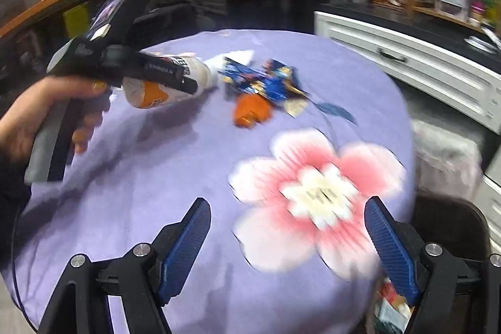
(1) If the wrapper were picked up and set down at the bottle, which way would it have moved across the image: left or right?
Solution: left
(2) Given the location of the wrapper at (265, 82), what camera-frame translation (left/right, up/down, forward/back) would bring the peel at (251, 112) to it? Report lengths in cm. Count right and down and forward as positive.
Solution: (1.5, -3.7, 0.8)
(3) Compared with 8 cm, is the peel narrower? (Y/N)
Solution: Y
